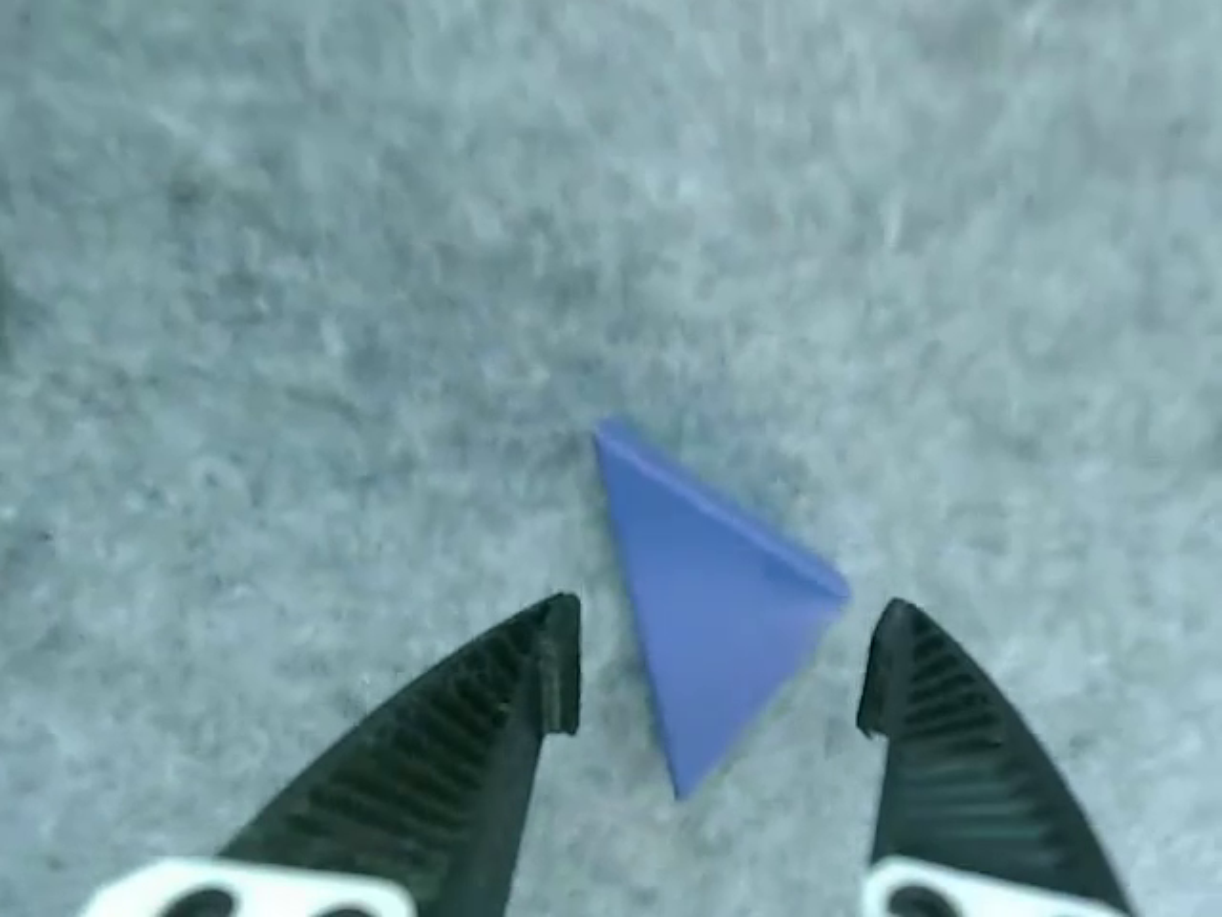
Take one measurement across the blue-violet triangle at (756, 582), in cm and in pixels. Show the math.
Actual size ≈ 3.1 cm
Edge pixels: (634, 611), (831, 565)
Size in the image = √((831 - 634)² + (611 - 565)²) = 202 px
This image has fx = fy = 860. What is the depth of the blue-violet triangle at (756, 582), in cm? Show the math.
Distance = focal length · actual size / size in the image = 860 · 3.1 / 202 = 13.2 cm
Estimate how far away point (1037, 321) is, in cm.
12.9
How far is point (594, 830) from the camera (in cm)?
15.2
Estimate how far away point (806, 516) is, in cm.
13.7
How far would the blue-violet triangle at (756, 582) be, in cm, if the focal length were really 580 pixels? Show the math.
Distance = focal length · actual size / size in the image = 580 · 3.1 / 202 = 8.9 cm
